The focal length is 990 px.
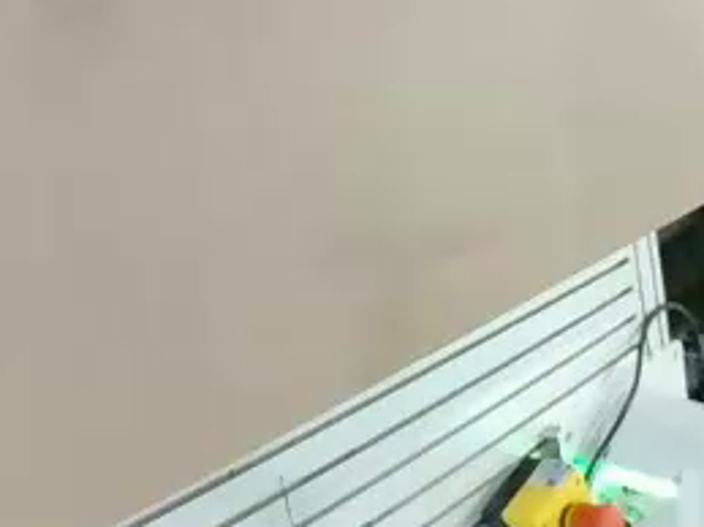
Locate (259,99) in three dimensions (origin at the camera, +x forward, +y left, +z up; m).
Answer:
(0.465, 0.044, 0.078)

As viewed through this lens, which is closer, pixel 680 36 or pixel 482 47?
pixel 482 47

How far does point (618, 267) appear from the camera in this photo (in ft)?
3.105

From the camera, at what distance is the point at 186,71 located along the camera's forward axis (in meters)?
0.435

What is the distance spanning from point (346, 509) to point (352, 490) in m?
0.014

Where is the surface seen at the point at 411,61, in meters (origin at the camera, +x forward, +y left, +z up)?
(0.538, -0.033, 0.112)

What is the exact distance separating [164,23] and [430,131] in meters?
0.180

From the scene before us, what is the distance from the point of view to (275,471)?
65.5cm

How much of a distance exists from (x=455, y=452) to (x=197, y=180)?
0.420 m

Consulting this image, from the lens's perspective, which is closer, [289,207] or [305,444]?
[289,207]

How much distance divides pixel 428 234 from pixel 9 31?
26.2 centimetres

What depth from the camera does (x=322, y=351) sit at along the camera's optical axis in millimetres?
496

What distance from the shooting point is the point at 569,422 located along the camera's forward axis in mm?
893

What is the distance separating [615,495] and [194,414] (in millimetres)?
563

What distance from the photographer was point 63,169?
0.395m

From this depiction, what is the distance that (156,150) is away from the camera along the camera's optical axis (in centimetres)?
42.6

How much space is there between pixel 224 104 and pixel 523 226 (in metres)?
0.235

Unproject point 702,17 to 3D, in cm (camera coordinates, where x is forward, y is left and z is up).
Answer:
(78.6, -29.5, 21.0)

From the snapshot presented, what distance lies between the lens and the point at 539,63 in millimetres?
620

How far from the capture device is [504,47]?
1.955ft

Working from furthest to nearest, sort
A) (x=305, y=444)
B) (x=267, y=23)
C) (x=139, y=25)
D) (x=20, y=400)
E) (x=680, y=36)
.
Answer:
(x=680, y=36)
(x=305, y=444)
(x=267, y=23)
(x=139, y=25)
(x=20, y=400)

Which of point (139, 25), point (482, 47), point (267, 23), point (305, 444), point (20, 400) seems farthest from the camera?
point (305, 444)

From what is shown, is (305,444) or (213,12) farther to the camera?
(305,444)
